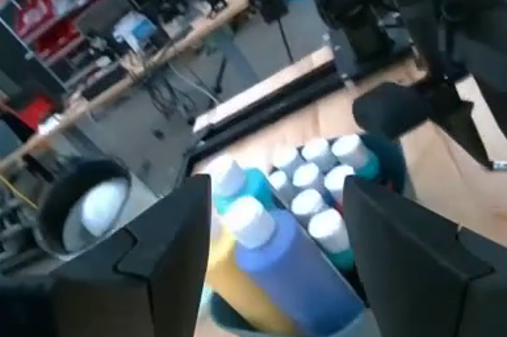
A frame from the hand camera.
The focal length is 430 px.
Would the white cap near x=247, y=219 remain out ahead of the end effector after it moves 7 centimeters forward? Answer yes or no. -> Yes
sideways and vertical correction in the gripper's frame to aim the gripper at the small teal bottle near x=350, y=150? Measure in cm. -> It's 8.3 centimeters right and 9.2 centimeters down in the gripper's frame.
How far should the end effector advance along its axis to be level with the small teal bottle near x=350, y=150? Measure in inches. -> Approximately 9.5 inches.
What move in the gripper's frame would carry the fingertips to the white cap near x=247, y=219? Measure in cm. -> Using the gripper's own axes, the move from the fingertips to the white cap near x=247, y=219 is 0.7 centimeters left, 9.5 centimeters down and 13.8 centimeters forward.
